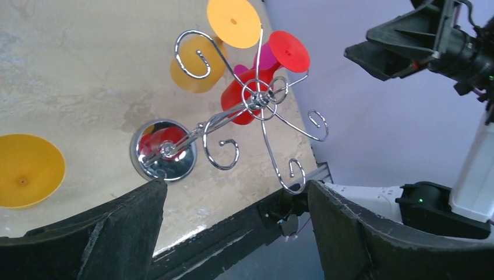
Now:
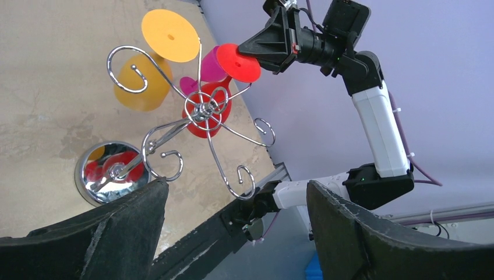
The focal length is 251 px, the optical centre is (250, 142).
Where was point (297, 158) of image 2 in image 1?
[342, 160]
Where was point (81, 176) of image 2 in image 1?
[136, 149]
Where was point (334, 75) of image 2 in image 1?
moved
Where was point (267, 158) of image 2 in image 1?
[311, 156]
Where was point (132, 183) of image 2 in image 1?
[179, 161]
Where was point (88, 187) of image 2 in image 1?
[140, 160]
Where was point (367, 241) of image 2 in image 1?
on the gripper
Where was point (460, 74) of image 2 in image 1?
out of view
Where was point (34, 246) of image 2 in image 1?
on the gripper
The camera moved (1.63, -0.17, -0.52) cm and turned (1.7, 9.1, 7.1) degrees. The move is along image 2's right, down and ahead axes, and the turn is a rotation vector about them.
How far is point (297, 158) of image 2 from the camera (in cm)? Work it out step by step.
Same point in image 1: (342, 160)
Lens distortion: small
Without the rotation = (342, 160) rotated by (-1.7, -9.1, -7.1) degrees = (301, 158)
Shift in x = 301 - 297 = 4 px, too small to triangulate
Depth by eye ~ 95.4 cm
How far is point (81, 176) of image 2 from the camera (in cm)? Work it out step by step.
Same point in image 1: (136, 149)
Lens distortion: small
Without the rotation = (136, 149) rotated by (-1.7, -9.1, -7.1) degrees = (86, 175)
Shift in x = 86 - 81 = 5 px, too small to triangulate
Depth by eye ~ 46.9 cm
